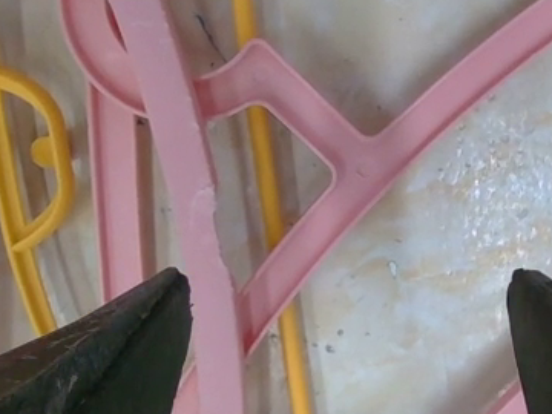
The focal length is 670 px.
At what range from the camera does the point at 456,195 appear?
238 millimetres

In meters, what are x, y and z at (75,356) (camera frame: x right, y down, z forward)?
(-0.027, 0.021, 0.097)

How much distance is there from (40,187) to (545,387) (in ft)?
0.63

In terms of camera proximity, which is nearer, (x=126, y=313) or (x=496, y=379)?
(x=126, y=313)

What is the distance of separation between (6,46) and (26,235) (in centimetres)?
6.7

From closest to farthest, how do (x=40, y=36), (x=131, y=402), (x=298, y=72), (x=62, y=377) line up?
(x=62, y=377) < (x=131, y=402) < (x=298, y=72) < (x=40, y=36)

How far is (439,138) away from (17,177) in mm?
147

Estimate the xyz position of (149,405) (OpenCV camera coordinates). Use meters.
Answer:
(-0.022, 0.035, 0.124)

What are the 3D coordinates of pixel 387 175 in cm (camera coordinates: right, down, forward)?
(3.8, -1.1, 22.4)

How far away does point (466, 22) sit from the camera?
227 millimetres

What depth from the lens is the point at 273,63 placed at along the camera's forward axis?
219mm

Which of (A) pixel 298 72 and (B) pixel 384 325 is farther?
(B) pixel 384 325

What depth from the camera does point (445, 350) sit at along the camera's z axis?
0.815 ft

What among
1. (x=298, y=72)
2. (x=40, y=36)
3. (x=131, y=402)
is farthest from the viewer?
(x=40, y=36)

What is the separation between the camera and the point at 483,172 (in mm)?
235

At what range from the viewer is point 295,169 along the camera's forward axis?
243mm

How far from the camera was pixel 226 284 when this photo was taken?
221 mm

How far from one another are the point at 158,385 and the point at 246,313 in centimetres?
10.4

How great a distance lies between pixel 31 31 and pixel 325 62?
0.10 meters

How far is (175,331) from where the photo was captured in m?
0.14

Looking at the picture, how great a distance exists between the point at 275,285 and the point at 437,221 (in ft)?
0.21

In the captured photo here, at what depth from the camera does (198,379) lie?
0.23m

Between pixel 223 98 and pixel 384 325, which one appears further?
pixel 384 325
